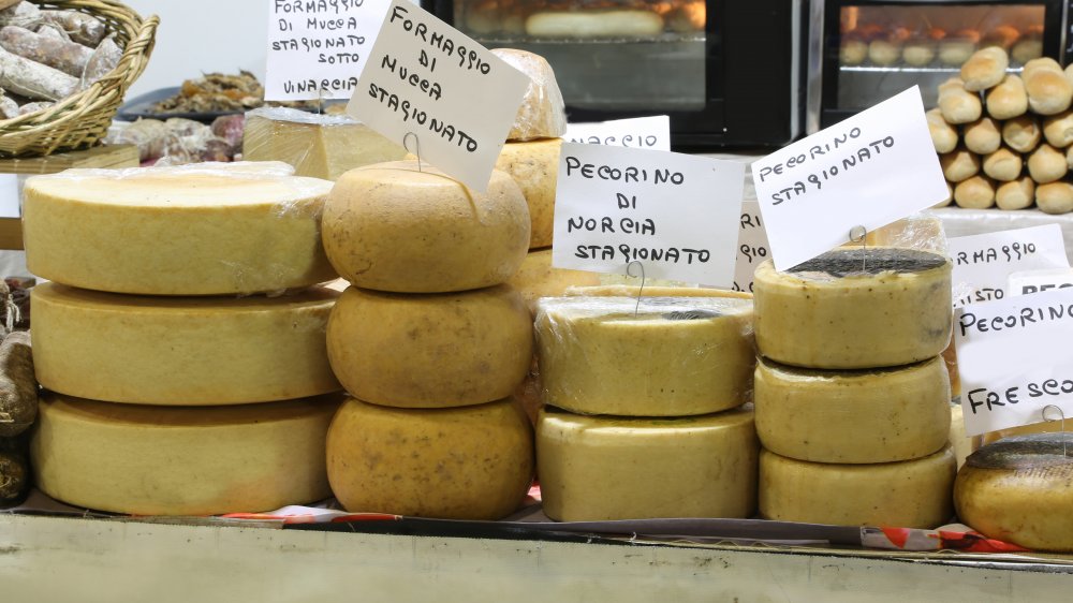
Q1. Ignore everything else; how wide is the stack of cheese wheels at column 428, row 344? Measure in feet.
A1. The real-world width of the stack of cheese wheels at column 428, row 344 is close to 0.6 ft.

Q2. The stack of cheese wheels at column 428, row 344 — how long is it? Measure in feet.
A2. Measured end to end, the stack of cheese wheels at column 428, row 344 is approximately 1.1 ft.

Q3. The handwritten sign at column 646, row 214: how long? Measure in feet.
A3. The actual length of the handwritten sign at column 646, row 214 is close to 0.6 ft.

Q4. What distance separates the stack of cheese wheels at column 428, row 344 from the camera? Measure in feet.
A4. The photo places the stack of cheese wheels at column 428, row 344 at a depth of 5.3 ft.

